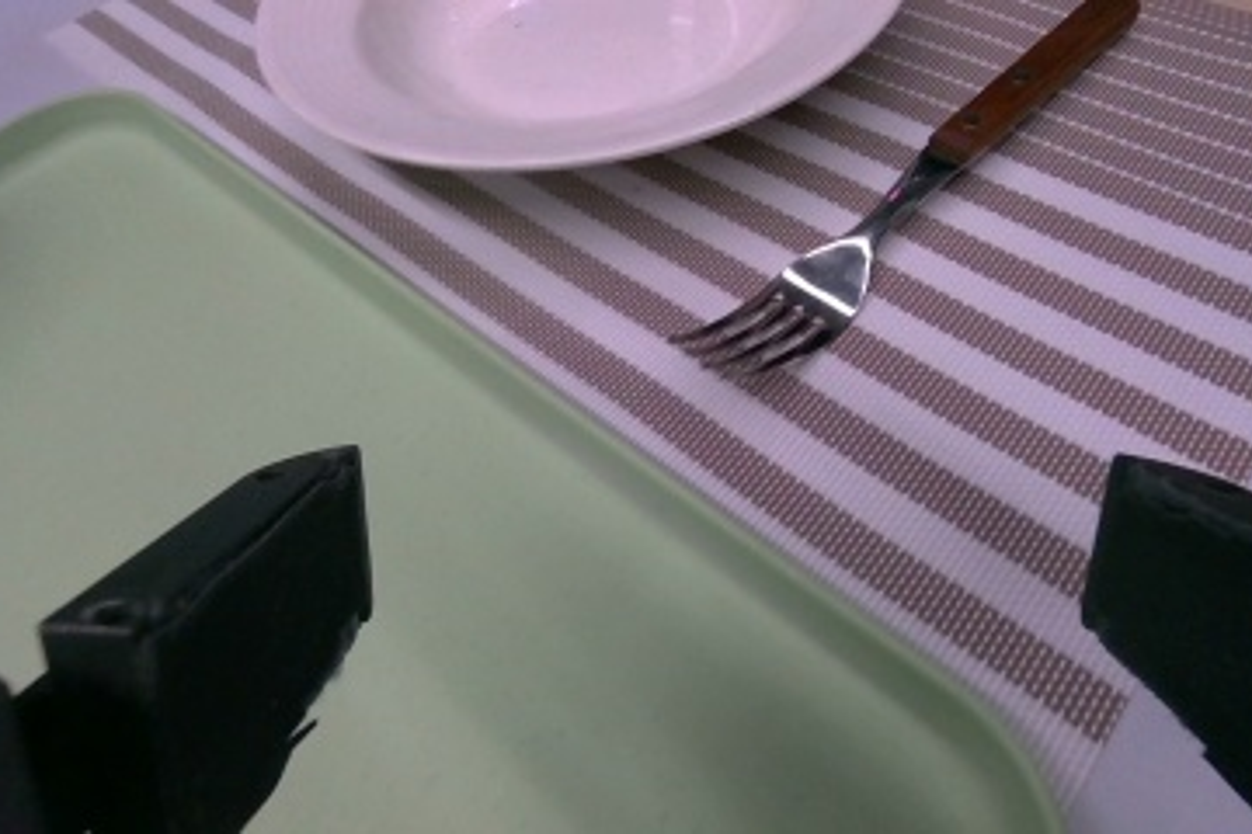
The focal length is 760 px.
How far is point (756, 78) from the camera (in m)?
0.208
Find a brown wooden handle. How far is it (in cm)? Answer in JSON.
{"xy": [1086, 43], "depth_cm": 23.1}
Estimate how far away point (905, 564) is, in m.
0.160
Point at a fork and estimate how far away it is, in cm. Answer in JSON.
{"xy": [794, 317], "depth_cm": 19.7}
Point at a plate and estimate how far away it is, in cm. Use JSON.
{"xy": [467, 85], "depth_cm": 25.7}
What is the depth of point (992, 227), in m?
0.208
